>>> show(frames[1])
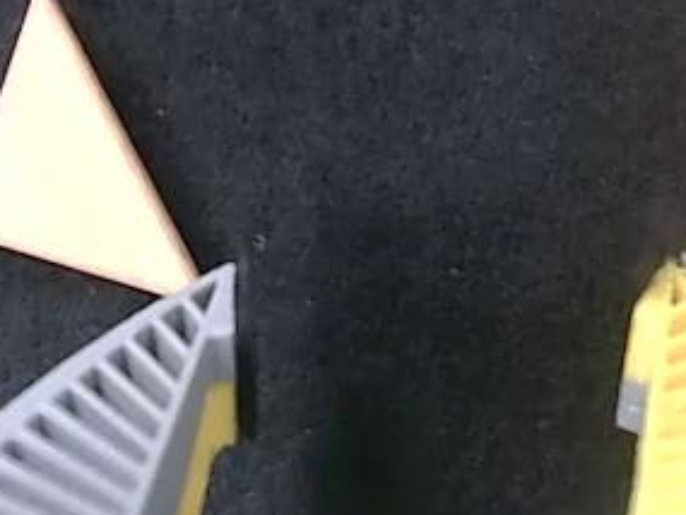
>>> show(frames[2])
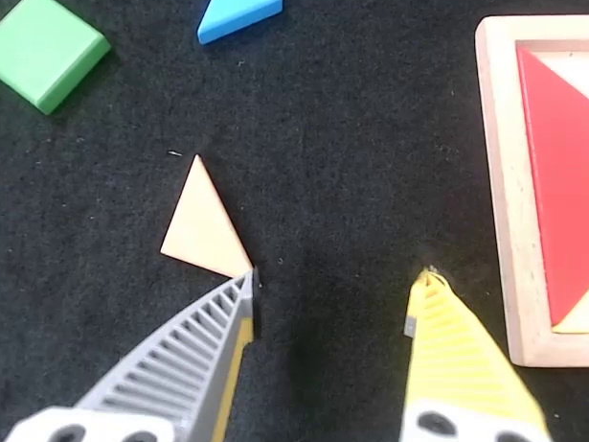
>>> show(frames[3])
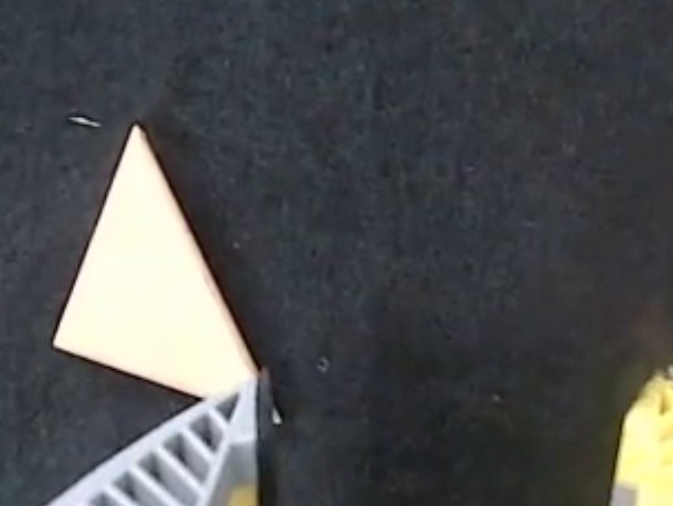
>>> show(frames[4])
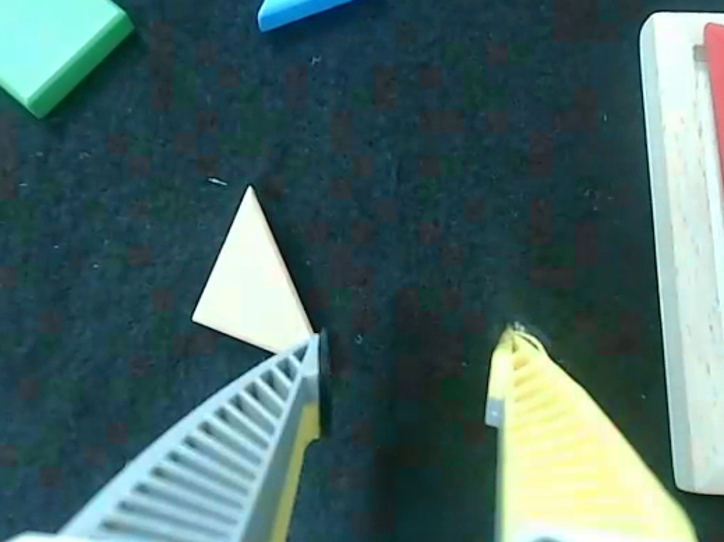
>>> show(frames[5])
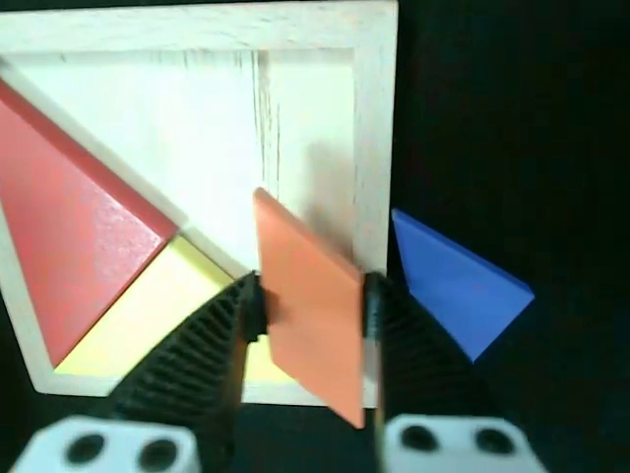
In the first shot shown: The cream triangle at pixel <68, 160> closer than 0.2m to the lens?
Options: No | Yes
Yes
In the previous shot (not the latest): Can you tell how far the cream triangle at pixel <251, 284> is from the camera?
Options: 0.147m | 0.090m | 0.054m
0.147m
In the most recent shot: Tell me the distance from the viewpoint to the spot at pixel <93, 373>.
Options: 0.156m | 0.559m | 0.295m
0.156m
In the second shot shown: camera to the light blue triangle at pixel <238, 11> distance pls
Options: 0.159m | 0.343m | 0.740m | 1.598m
0.159m
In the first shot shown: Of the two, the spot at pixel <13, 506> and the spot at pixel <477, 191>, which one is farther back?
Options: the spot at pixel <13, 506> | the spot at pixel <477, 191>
the spot at pixel <477, 191>
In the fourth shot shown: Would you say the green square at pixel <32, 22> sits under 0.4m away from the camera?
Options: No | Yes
Yes
